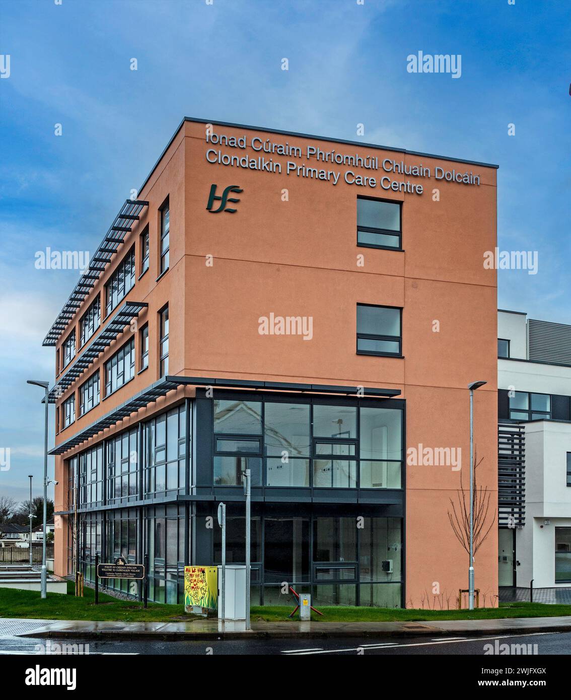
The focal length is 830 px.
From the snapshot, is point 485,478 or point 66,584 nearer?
point 485,478

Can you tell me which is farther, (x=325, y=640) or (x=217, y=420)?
(x=217, y=420)

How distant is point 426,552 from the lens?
26.9 m

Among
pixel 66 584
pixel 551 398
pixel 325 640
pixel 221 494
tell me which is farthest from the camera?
pixel 551 398

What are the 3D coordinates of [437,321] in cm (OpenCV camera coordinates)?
(520, -99, 2836)

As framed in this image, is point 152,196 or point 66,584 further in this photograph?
point 66,584

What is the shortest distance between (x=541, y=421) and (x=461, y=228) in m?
13.8

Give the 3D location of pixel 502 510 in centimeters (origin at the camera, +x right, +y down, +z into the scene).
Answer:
(991, 731, 3788)

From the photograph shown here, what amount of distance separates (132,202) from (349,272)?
29.2ft

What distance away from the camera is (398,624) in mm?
20375

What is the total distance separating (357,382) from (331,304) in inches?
106

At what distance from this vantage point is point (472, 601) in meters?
25.0

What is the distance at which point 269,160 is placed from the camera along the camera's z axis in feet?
88.2

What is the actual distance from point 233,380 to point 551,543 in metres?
21.2

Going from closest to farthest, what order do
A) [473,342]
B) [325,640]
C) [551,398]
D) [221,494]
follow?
[325,640], [221,494], [473,342], [551,398]

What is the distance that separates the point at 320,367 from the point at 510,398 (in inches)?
743

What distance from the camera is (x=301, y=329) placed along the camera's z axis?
26.5m

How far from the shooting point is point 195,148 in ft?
85.1

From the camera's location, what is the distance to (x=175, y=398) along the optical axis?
25.7 metres

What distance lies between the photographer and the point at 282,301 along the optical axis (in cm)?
2642

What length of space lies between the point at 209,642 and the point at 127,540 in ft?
52.5

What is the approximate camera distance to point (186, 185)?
25.8 m

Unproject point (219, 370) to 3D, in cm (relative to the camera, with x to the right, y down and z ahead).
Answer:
(-200, 64, 2531)
